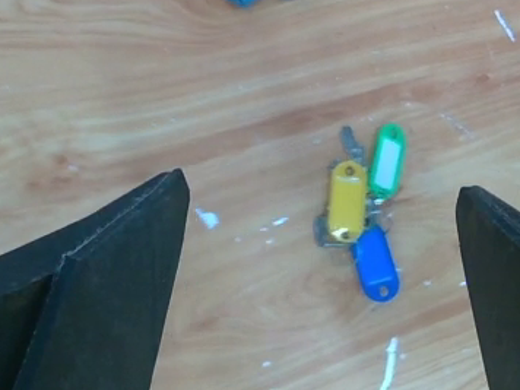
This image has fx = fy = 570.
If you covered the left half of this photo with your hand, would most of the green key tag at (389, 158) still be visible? Yes.
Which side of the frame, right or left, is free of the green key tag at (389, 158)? Left.
